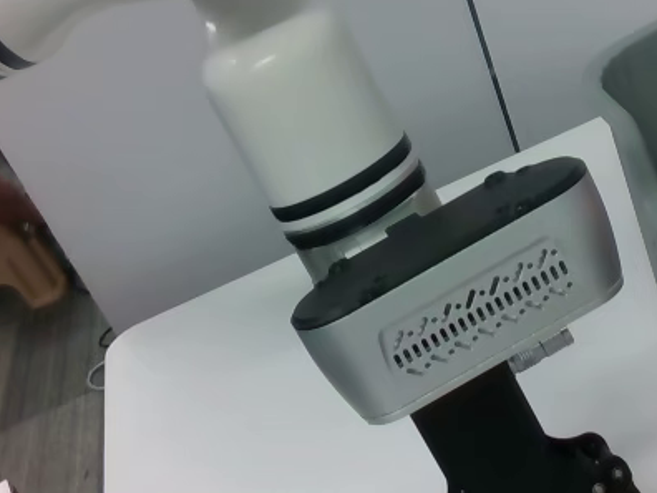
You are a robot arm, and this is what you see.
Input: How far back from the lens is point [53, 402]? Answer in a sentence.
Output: Along the camera's viewing axis, point [53, 402] is 83 inches out.
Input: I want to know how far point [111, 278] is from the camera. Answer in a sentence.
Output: Measured from the camera, point [111, 278] is 34 inches away.
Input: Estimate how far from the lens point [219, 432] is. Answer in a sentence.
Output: The picture puts point [219, 432] at a depth of 26 inches.
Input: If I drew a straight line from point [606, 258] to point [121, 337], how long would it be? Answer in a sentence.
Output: The real-world distance between point [606, 258] and point [121, 337] is approximately 21 inches.
